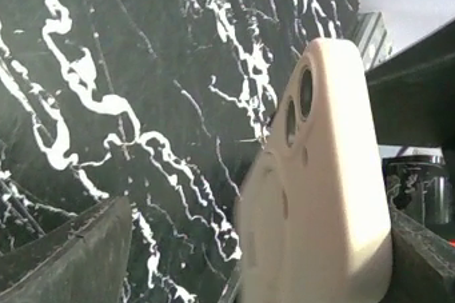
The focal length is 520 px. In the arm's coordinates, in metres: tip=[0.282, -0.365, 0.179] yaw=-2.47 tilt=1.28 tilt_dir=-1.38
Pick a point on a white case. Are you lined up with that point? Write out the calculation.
White case: at (323, 196)
Where the gripper would land if lowered straight down: (246, 210)
Offset right in the picture ~ -0.004 m
Offset up in the picture ~ 0.003 m
Picture right, in the arm's axes = (cos(yaw), sin(yaw)) = (cos(-2.47), sin(-2.47)) = (-0.783, -0.622)
Picture up, in the arm's axes = (-sin(yaw), cos(yaw)) = (0.622, -0.783)
Move = offset right * picture right + offset up * picture up = -0.004 * (-0.783, -0.622) + 0.003 * (0.622, -0.783) = (0.005, 0.000) m
New position = tip + move = (0.282, -0.365) + (0.005, 0.000) = (0.287, -0.365) m
Length of the move = sqrt(0.005**2 + 0.000**2) = 0.005 m
Lined up (within 0.02 m)? 0.005 < 0.02, so yes
